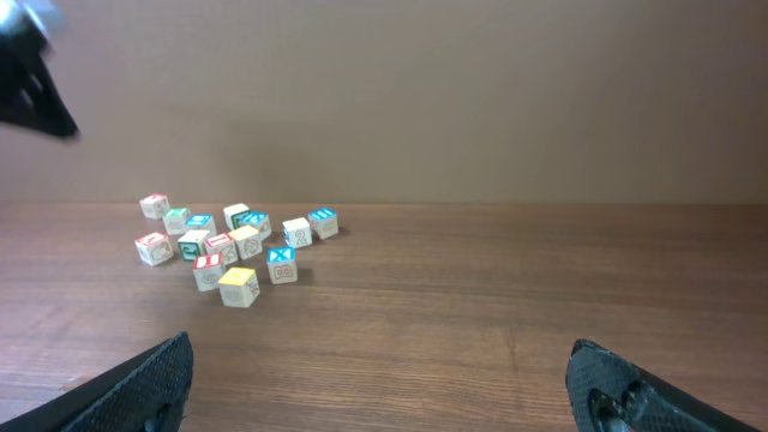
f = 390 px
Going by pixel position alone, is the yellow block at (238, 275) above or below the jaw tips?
Above
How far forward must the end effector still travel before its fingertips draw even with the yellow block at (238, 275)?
0.27 m
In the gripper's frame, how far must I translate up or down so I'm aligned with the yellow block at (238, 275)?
0.16 m down
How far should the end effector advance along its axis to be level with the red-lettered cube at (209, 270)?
0.29 m
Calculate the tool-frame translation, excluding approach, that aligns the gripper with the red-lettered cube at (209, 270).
0.19 m left, 0.17 m down
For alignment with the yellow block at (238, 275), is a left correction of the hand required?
Yes
